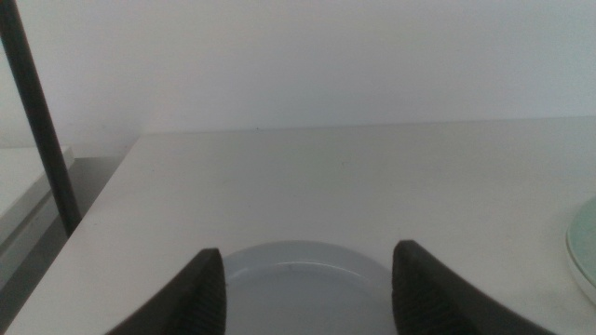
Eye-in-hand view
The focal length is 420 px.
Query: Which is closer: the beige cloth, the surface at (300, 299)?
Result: I can't see the beige cloth here.
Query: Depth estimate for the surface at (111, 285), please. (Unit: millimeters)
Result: 357 mm
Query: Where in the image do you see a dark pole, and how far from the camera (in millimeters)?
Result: (38, 121), 396 mm
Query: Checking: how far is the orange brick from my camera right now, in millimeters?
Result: I don't see an orange brick.
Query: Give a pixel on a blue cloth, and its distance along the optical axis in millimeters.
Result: I can't spot any blue cloth.
